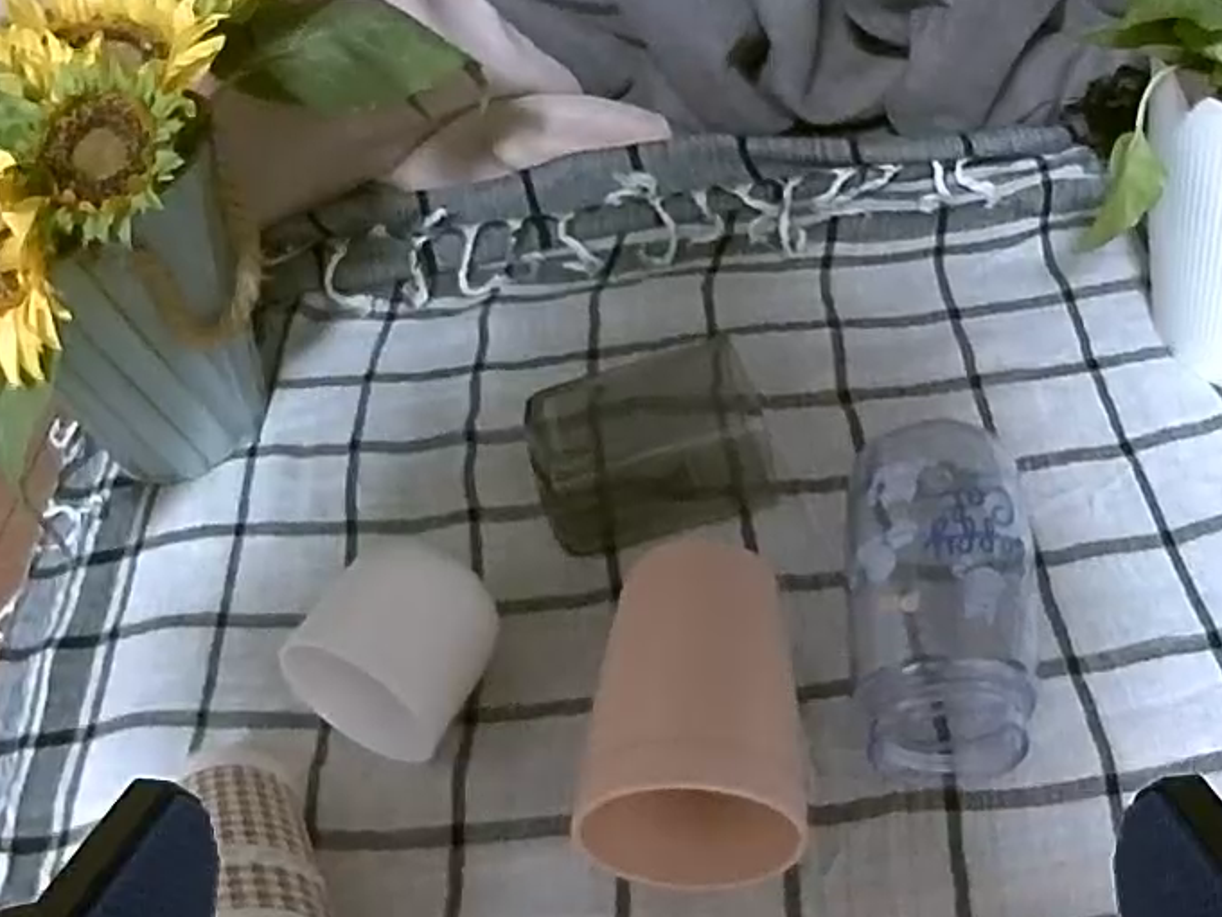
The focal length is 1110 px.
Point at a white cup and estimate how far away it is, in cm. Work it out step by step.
Pixel: (394, 642)
Edges: (319, 599), (470, 693)
Apparent size = √((470 - 319)² + (693 - 599)²) = 178 px
Actual size ≈ 6.5 cm
Distance = focal length × actual size / apparent size = 1110 × 6.5 / 178 = 40.5 cm
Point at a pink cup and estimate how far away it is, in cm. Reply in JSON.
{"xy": [694, 772], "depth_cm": 31.5}
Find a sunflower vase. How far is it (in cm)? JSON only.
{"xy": [175, 407], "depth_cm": 50.4}
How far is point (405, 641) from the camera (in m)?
0.380
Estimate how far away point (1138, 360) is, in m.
0.503
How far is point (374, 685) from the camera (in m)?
0.374
